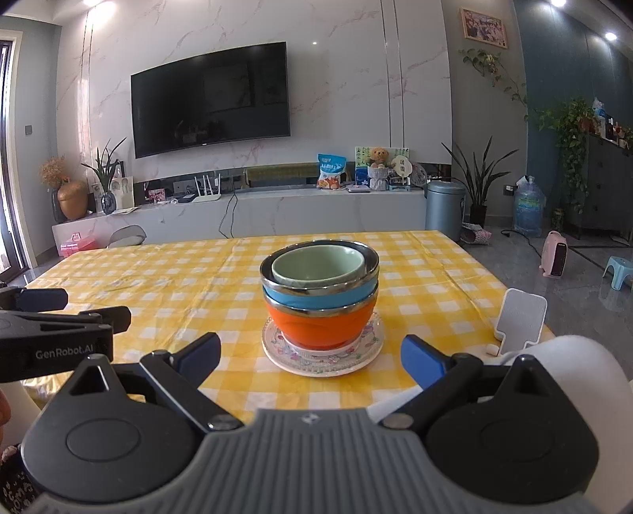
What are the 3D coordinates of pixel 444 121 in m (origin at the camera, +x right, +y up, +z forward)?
(0.974, 1.063, 1.838)

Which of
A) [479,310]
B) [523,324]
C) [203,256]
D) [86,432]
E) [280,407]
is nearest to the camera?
[86,432]

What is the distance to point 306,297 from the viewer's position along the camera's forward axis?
0.273 metres

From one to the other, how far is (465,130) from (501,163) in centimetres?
42.8

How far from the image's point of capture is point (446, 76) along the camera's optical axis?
1.691m

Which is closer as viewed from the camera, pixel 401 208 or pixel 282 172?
pixel 401 208

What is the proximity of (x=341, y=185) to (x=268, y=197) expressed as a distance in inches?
20.49

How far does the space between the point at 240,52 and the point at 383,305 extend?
78.40 inches

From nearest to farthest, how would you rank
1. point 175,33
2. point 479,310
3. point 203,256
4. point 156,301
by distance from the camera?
point 479,310 → point 156,301 → point 203,256 → point 175,33

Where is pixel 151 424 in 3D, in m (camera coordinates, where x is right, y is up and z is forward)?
(-0.035, -0.034, 0.051)

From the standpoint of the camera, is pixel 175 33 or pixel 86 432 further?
pixel 175 33

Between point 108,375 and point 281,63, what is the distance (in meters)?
2.090

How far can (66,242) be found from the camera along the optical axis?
1791mm

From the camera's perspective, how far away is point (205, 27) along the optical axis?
1.564 meters

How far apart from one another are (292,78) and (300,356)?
2005 mm

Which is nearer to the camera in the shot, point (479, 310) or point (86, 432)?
point (86, 432)

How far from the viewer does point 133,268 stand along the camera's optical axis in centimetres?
61.9

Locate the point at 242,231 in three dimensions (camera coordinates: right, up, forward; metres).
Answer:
(-0.459, 0.232, 1.938)

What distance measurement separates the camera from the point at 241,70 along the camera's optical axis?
5.414 ft

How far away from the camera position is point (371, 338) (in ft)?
1.114

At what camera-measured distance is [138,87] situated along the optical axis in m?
1.646

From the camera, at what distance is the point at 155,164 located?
1.995 meters

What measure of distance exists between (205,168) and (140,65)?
1110 millimetres
